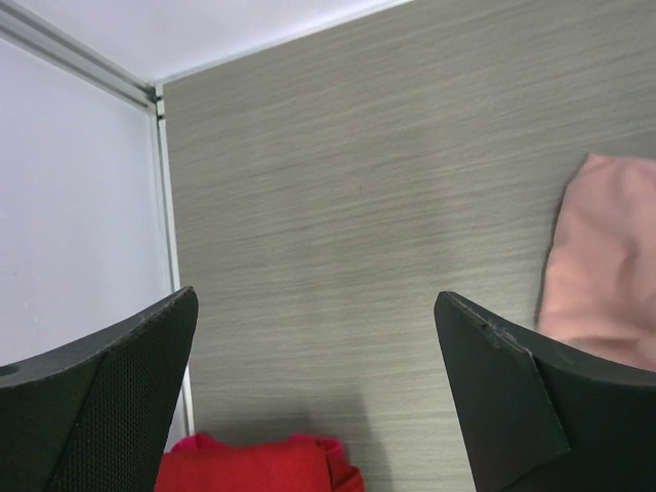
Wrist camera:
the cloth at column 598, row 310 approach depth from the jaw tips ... 0.120 meters
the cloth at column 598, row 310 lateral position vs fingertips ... 0.269 meters right
